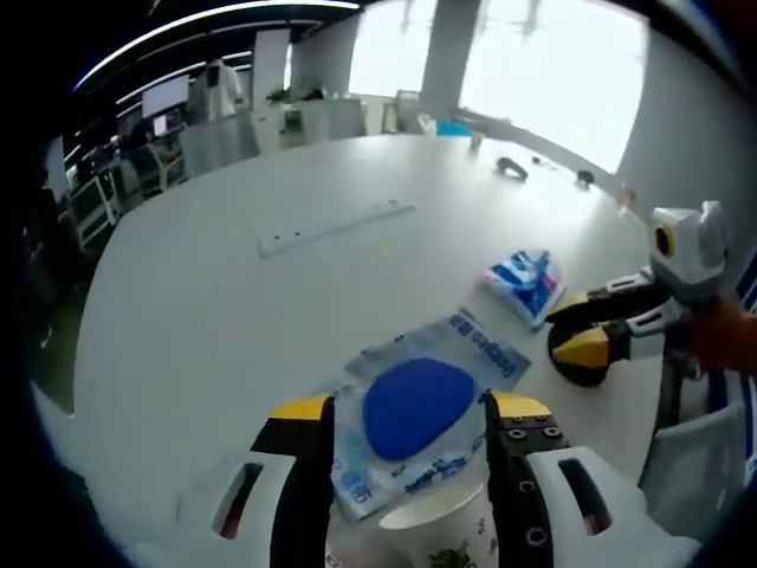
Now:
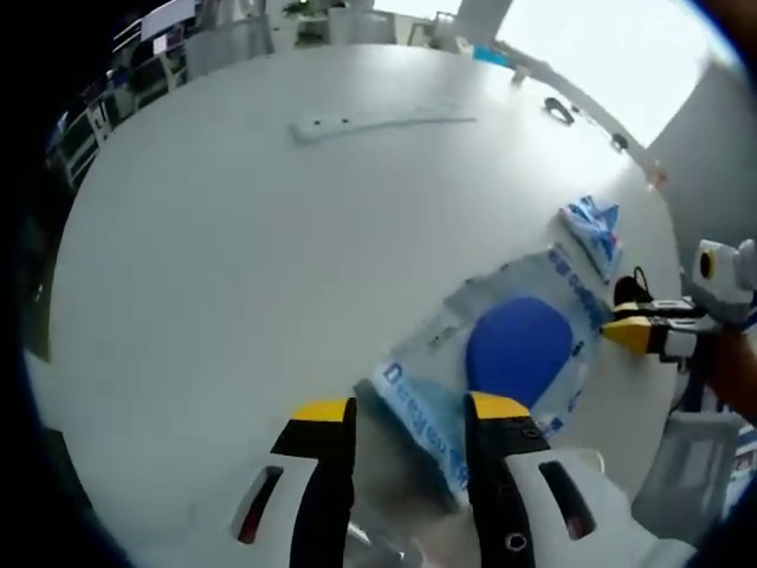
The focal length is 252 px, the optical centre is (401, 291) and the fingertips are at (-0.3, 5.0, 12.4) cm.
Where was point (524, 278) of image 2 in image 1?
[421, 344]
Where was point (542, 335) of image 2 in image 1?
[435, 388]
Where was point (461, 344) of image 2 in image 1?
[359, 400]
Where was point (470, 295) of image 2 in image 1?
[366, 361]
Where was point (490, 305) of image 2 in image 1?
[385, 367]
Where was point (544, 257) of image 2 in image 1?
[446, 323]
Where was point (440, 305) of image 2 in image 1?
[341, 370]
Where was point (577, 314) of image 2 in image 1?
[484, 365]
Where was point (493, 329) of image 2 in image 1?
[387, 387]
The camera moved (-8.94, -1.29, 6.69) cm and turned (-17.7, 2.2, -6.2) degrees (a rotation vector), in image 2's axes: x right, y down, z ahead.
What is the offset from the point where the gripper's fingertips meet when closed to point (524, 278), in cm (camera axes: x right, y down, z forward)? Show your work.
In image 1: (421, 344)
Lens distortion: too large to triangulate
Depth by eye ≈ 18.6 cm
Right of the camera ≈ 9.9 cm
Down from the camera ≈ -1.0 cm
Offset = (right, down, depth) - fingertips = (9.9, -1.0, 18.6) - (-0.3, 5.0, 12.4) = (10.2, -6.0, 6.2) cm
Is that point where the fingertips would close? no
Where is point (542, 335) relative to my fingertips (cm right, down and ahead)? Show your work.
In image 1: (435, 388)
Lens distortion: too large to triangulate
Depth by eye ≈ 16.7 cm
Right of the camera ≈ 10.6 cm
Down from the camera ≈ 3.3 cm
Offset = (right, down, depth) - fingertips = (10.6, 3.3, 16.7) - (-0.3, 5.0, 12.4) = (10.9, -1.7, 4.3) cm
Is that point where the fingertips would close? no
